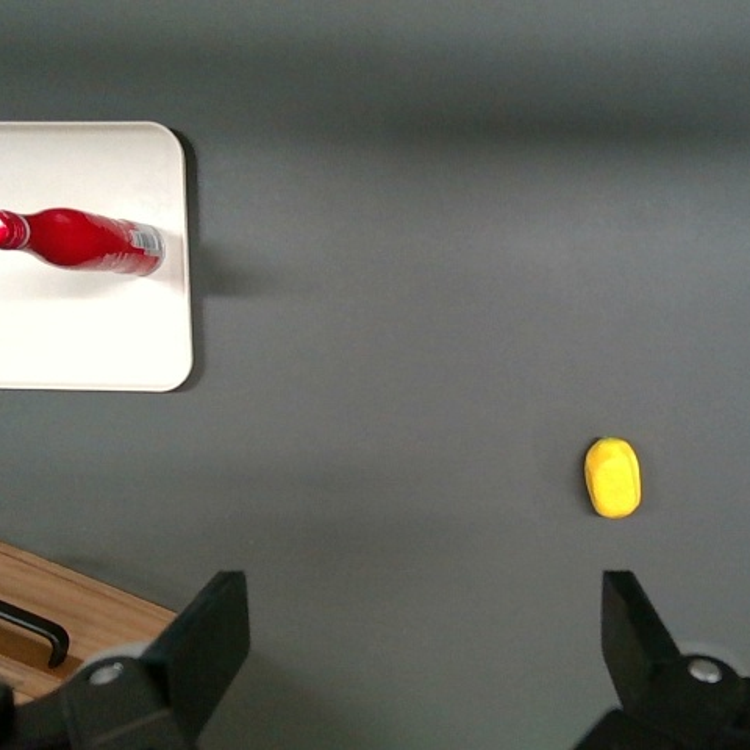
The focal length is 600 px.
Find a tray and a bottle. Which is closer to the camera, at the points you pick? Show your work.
Tray: at (33, 324), depth ≈ 62.1 cm
Bottle: at (71, 238), depth ≈ 47.7 cm
Comparison: 47.7 < 62.1
Answer: bottle
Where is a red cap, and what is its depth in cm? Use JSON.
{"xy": [2, 230], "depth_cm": 42.5}
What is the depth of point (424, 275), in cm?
60.0
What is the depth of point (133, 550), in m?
0.65
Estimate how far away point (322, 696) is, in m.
0.66
